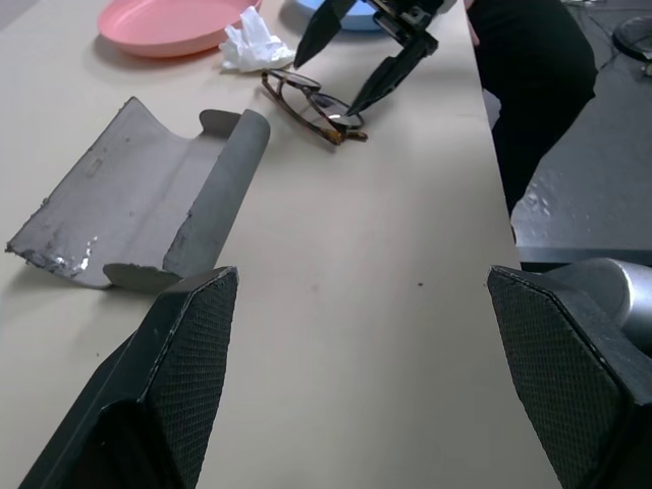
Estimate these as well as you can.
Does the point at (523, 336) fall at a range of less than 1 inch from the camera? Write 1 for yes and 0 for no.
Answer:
0
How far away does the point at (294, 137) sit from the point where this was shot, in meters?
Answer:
About 0.326 meters.
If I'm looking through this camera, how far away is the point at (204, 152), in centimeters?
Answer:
Somewhere near 31.7 centimeters.
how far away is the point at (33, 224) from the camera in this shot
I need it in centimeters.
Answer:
Looks like 23.7 centimeters.
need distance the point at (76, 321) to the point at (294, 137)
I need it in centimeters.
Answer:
I'd say 20.1 centimeters.
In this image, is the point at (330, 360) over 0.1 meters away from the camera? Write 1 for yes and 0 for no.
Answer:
1
